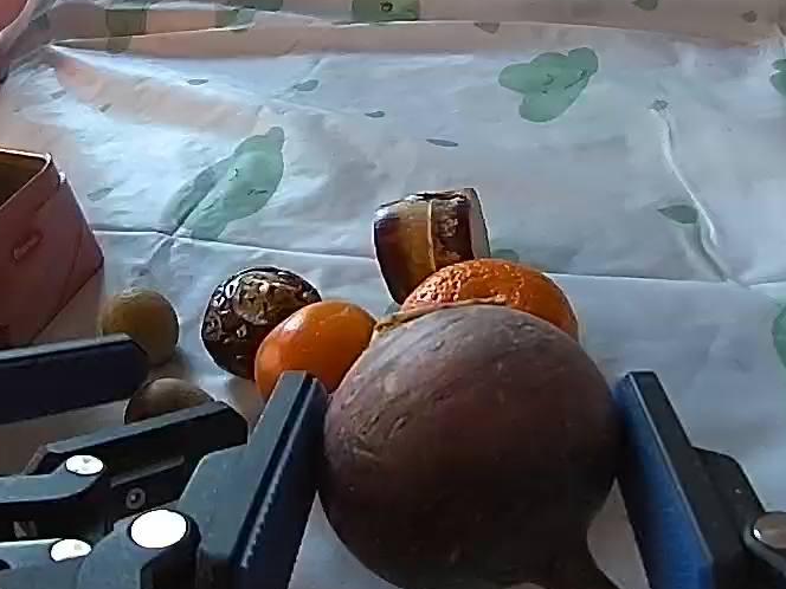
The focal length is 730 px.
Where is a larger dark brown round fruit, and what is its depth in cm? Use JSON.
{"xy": [470, 440], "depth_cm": 9.5}
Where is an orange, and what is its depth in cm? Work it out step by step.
Location: (497, 280)
Endpoints: (424, 280), (568, 303)
Apparent size = √((568 - 424)² + (303 - 280)²) = 146 px
Actual size ≈ 3.6 cm
Depth = focal length × actual size / apparent size = 730 × 3.6 / 146 = 18.0 cm
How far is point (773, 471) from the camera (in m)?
0.156
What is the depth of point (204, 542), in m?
0.074
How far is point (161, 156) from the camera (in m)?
0.326
